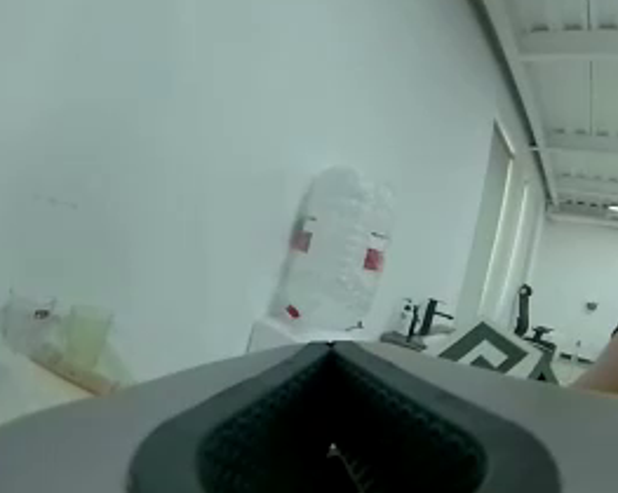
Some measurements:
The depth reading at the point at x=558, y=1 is 156.2cm.
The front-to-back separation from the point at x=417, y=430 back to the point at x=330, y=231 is 88.4cm.
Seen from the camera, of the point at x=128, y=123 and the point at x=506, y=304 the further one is the point at x=506, y=304.
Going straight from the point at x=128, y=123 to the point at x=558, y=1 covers 245.5cm.
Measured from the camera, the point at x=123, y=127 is 64.2cm away.
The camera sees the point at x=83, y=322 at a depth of 58.0cm.
